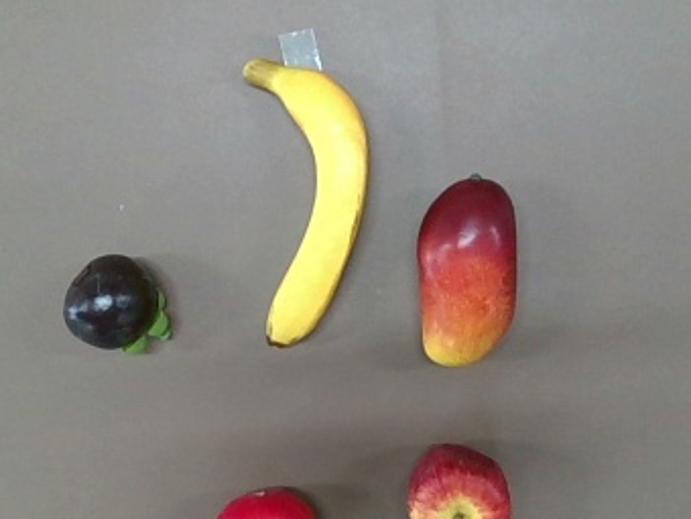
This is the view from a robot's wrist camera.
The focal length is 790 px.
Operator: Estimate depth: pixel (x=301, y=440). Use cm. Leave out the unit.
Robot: 56.0
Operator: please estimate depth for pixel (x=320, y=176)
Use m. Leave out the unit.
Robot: 0.507
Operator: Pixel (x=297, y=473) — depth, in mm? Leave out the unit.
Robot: 563
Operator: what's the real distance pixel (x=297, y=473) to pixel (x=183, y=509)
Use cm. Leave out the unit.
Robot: 8.9
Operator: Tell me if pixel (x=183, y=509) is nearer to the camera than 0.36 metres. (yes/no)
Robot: no
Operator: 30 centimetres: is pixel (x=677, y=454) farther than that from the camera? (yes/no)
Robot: yes
